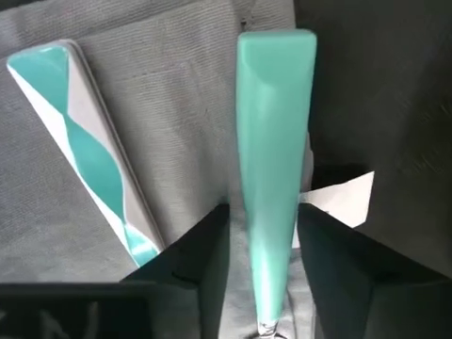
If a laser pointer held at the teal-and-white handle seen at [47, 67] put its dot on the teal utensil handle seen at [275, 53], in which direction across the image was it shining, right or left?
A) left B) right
B)
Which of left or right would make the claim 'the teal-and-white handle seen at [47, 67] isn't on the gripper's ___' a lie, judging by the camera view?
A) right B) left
B)
